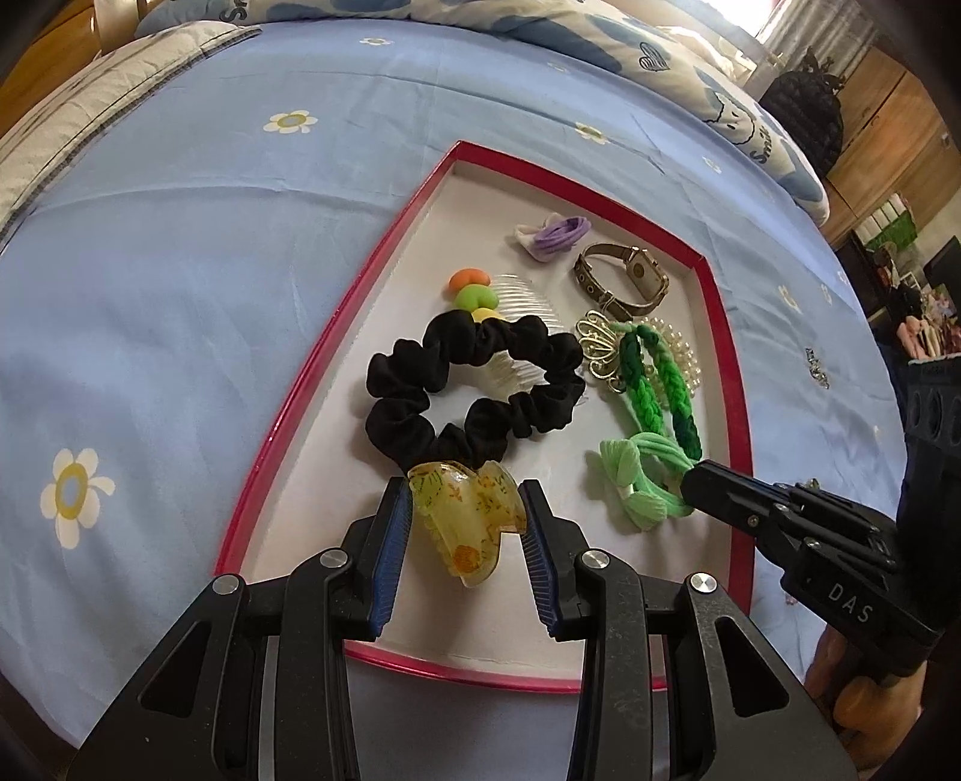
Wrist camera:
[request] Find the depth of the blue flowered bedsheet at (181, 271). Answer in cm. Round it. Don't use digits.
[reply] Fifteen centimetres
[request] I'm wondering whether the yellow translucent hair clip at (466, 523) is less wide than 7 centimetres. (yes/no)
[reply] Yes
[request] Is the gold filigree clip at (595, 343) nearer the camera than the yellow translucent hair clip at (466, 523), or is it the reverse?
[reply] The yellow translucent hair clip
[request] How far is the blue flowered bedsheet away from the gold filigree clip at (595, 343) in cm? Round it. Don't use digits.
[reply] Twenty-three centimetres
